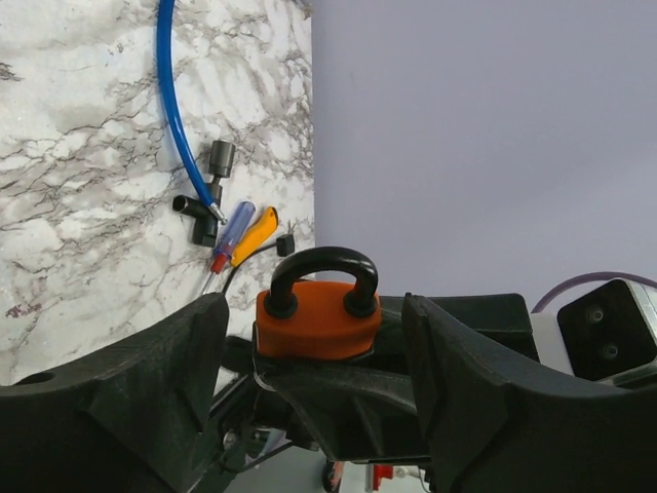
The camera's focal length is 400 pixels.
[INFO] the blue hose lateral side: Left.
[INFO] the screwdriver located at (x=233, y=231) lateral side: Left.
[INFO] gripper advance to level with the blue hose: 36.0 cm.
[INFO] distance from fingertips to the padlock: 2.0 cm.
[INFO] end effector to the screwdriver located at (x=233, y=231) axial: 28.6 cm.
